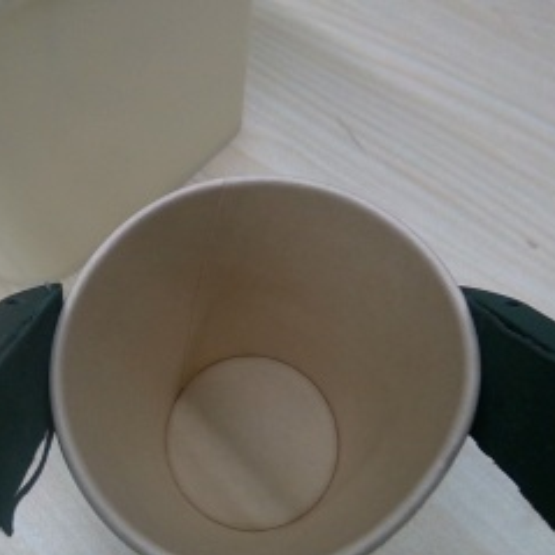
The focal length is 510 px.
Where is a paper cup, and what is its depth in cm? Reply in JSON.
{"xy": [265, 365], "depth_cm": 16.3}
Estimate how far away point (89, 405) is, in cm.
8.8
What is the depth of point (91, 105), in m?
0.151
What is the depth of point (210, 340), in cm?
14.8
